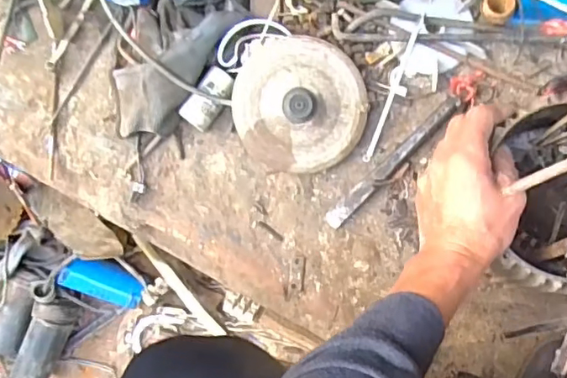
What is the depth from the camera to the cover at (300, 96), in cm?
60.8
